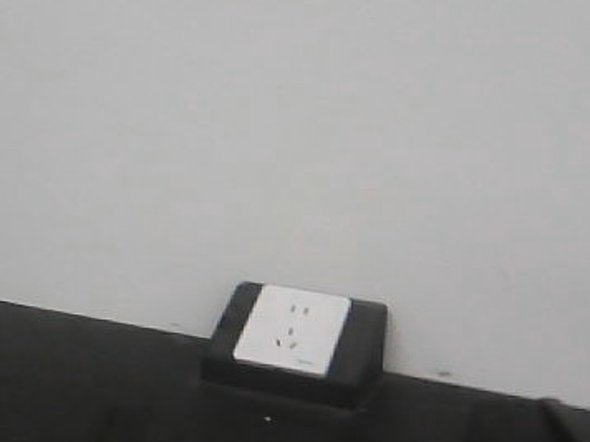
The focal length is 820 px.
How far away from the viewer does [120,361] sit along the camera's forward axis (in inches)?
29.55

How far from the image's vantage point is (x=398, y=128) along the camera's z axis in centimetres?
69.9

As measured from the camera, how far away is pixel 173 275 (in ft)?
2.646

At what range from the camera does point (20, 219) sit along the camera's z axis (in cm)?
85.4

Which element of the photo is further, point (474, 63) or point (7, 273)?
point (7, 273)

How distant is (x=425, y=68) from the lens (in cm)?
68.1

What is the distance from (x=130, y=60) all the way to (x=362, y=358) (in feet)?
1.147

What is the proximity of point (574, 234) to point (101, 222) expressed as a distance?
0.448 metres

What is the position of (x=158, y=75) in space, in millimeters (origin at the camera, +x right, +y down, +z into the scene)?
(-126, -135, 768)

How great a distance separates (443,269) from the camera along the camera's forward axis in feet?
2.334

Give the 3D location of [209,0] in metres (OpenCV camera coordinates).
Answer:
(-0.075, -0.195, 0.737)

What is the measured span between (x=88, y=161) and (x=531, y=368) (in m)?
0.461

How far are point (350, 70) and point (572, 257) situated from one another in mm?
245

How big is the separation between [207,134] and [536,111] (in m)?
0.294

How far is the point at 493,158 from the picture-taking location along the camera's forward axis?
67.6 centimetres

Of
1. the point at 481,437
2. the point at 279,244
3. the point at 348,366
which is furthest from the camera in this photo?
the point at 279,244

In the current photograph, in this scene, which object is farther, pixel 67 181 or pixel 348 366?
pixel 67 181

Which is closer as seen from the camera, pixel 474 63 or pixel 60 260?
pixel 474 63

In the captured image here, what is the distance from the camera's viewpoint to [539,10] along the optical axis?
64.2 centimetres

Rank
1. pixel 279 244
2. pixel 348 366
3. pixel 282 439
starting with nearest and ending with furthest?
pixel 282 439 → pixel 348 366 → pixel 279 244

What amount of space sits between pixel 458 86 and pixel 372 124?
0.263 feet

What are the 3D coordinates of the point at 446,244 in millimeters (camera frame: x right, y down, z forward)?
(132, 20, 706)

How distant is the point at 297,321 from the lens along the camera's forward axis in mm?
724
